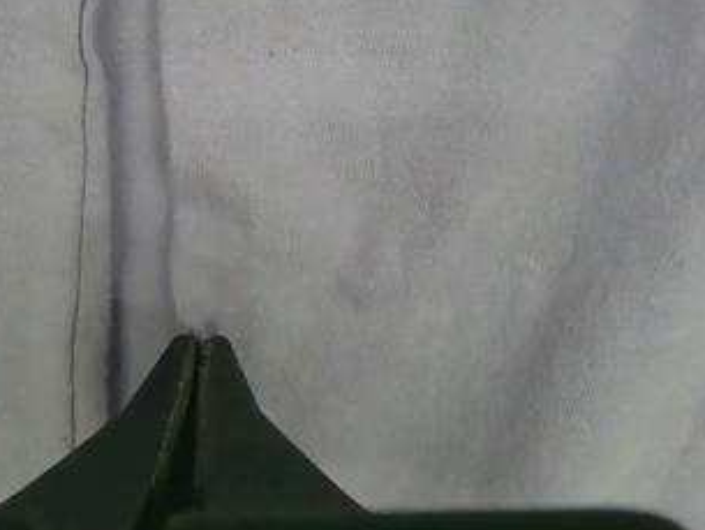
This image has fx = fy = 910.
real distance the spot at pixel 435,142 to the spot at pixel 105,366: 6.5 centimeters
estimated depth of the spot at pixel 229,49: 13.5 centimeters
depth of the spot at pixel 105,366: 14.9 centimeters
